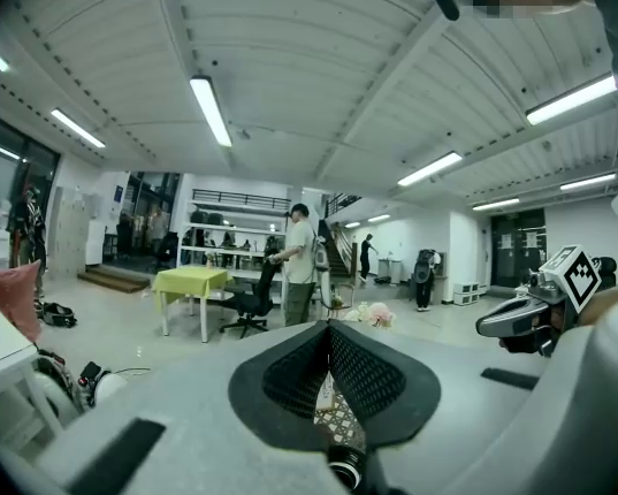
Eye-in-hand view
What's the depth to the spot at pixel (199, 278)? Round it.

1.7m

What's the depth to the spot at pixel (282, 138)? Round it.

2.5m

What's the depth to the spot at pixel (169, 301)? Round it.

1.7m

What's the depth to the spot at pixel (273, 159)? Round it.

3.2m

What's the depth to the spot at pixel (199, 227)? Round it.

2.9m

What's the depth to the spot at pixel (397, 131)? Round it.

1.9m

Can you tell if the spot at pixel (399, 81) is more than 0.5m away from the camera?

Yes

